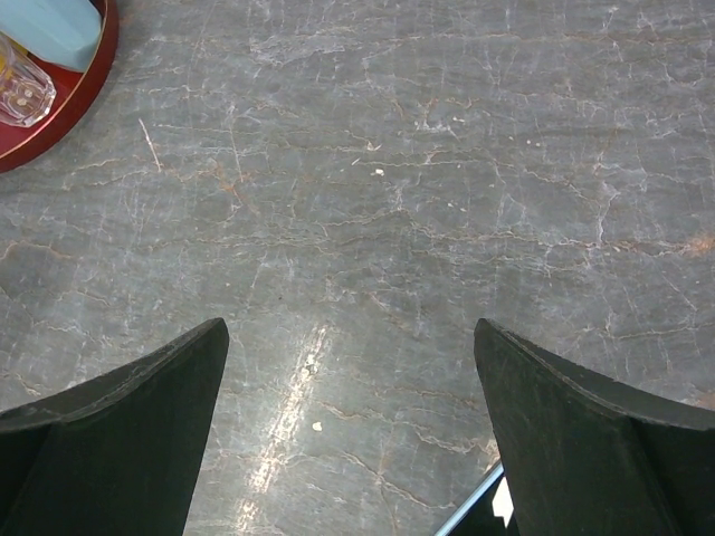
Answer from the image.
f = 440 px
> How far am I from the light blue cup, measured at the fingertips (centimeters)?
around 44.4 cm
